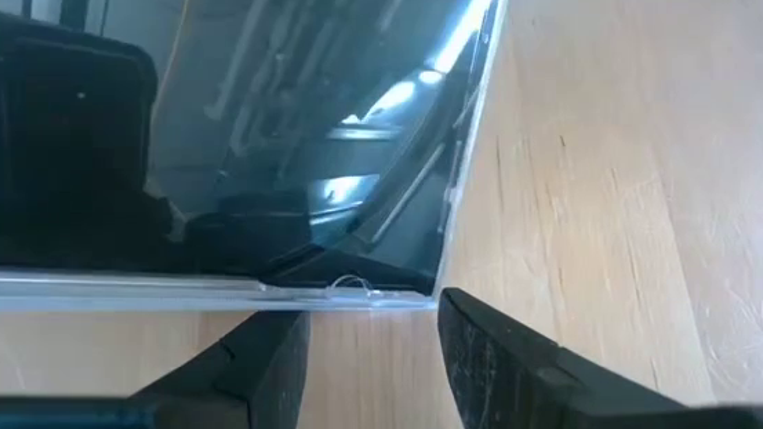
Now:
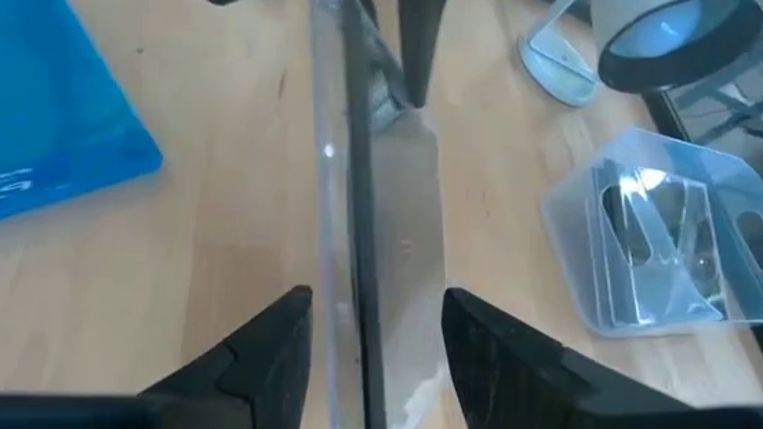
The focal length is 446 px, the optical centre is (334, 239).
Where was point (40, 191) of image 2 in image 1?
out of view
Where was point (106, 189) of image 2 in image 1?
out of view
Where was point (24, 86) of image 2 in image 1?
out of view
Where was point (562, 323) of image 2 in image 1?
out of view
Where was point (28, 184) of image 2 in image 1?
out of view
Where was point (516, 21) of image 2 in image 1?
out of view
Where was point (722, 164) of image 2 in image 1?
out of view
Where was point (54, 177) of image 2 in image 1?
out of view
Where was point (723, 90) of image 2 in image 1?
out of view
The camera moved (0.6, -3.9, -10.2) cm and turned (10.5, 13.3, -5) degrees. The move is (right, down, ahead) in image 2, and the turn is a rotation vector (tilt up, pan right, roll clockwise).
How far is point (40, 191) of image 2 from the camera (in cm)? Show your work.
Same point in image 1: out of view, so can't triangulate
Depth by eye: about 18.6 cm
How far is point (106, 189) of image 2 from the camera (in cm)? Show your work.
Same point in image 1: out of view, so can't triangulate
Depth by eye: about 21.1 cm
